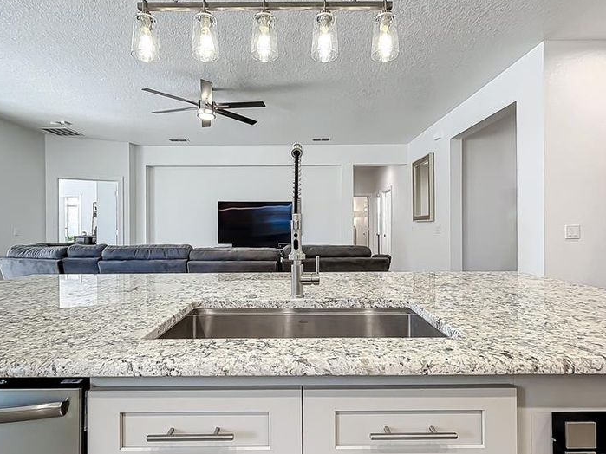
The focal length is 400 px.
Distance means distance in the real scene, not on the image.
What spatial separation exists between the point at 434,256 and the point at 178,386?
5313 millimetres

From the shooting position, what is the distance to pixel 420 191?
6331mm

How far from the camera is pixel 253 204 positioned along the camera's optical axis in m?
7.25

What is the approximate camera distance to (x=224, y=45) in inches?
125

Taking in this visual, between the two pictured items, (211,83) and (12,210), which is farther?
(12,210)

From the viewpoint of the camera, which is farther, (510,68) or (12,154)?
(12,154)

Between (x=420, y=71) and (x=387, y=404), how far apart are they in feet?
11.6

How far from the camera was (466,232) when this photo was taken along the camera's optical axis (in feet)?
16.5

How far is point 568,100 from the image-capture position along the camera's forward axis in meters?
3.00

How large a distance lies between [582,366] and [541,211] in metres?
2.71

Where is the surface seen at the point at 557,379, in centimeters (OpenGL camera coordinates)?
(47, -28, -74)

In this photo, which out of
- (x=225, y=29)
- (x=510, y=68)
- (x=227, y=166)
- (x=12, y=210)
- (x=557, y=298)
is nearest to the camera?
(x=557, y=298)

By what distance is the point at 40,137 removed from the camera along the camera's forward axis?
647 cm

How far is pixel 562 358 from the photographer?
711 mm

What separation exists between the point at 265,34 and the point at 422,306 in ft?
3.62

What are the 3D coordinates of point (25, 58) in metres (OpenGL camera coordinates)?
(-2.34, 1.42, -3.39)

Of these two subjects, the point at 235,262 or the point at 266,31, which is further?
the point at 235,262

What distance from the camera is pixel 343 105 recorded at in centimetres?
479

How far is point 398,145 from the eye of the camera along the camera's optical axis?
23.5ft

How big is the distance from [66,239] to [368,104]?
6268 mm

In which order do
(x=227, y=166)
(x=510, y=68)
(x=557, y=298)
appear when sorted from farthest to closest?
1. (x=227, y=166)
2. (x=510, y=68)
3. (x=557, y=298)

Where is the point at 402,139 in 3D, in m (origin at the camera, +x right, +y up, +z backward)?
(1.68, 1.47, -6.82)

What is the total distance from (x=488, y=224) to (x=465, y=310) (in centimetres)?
448
